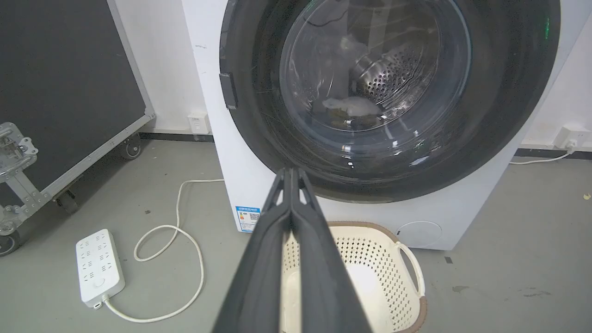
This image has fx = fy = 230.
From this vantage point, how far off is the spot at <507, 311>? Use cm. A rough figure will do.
50 cm

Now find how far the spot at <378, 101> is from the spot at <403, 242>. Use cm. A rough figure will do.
41 cm

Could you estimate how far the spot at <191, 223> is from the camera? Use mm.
759 mm

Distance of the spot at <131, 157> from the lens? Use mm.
1095 mm

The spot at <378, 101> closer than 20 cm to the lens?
nope

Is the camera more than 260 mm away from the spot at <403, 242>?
yep

